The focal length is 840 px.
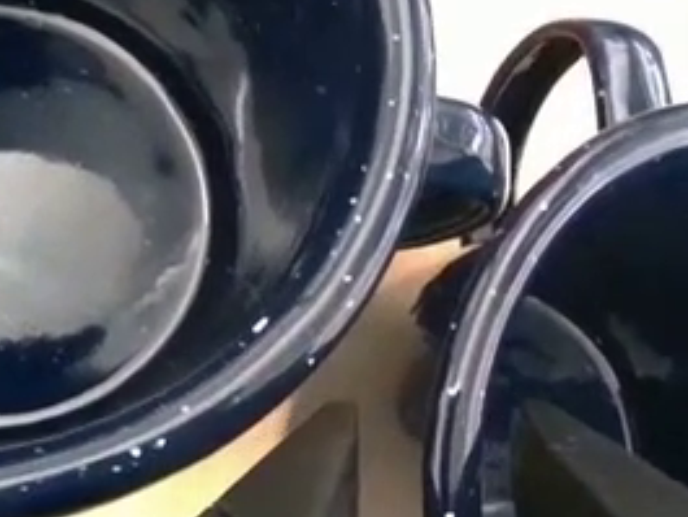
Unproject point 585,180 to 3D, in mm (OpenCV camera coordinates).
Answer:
(29, -9, 102)

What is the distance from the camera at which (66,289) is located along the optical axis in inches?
6.27

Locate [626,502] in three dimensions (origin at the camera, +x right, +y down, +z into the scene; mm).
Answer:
(26, 22, 75)

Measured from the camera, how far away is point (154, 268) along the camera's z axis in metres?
0.165

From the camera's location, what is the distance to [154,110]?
0.167 m

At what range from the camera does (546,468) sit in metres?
0.090

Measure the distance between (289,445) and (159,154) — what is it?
9.4cm

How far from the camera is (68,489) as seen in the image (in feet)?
0.246

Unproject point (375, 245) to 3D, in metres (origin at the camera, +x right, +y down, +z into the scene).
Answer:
(0.003, -0.001, 0.091)

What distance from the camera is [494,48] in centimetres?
21.0

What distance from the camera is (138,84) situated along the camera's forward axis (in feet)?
0.544

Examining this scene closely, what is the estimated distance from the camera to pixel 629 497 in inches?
2.99

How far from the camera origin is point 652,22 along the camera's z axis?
22.8 centimetres
